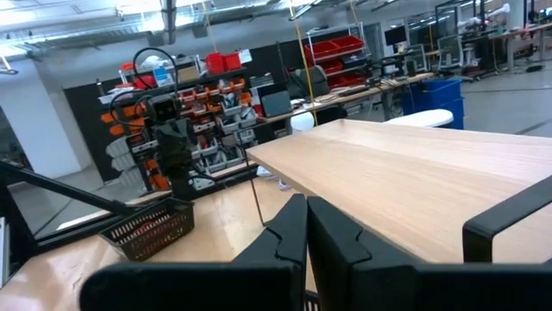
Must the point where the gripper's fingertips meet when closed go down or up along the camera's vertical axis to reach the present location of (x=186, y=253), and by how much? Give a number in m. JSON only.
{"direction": "down", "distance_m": 0.149}

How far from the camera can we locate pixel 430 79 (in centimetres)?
282.1

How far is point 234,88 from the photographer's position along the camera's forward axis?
85.02 inches

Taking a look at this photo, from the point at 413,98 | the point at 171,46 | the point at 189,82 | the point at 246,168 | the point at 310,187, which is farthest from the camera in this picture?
the point at 171,46

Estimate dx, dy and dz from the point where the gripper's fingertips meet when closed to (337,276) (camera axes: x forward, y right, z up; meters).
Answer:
(-0.044, 0.004, -0.009)

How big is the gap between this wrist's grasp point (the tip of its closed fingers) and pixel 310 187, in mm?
153

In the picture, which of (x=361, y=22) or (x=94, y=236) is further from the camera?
(x=361, y=22)

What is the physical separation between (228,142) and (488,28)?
4.68 meters

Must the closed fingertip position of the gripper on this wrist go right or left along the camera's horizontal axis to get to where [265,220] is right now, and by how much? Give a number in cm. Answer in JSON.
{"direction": "left", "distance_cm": 3.4}

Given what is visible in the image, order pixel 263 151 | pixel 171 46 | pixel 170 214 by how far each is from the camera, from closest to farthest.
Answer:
1. pixel 263 151
2. pixel 170 214
3. pixel 171 46

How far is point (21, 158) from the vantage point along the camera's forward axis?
372.3 centimetres

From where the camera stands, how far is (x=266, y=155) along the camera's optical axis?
16.06 inches

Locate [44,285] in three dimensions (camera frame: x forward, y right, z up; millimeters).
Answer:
(496, -417, -229)

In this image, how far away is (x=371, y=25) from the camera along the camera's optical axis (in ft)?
14.40

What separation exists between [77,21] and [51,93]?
1.04 m

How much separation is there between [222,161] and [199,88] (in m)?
0.59

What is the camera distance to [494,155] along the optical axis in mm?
232

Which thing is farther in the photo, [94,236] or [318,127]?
[94,236]

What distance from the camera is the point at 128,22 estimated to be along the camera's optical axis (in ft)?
12.10

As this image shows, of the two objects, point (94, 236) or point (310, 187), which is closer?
point (310, 187)

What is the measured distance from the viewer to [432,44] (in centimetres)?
453.7

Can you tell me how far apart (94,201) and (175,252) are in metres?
0.30

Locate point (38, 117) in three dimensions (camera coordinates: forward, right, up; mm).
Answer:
(3743, -3234, 543)

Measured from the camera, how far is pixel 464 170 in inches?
8.63

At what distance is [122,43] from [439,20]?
16.065ft

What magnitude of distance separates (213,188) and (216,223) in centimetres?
18.4

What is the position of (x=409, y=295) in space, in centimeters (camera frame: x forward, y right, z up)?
(3.6, 1.7, -1.8)
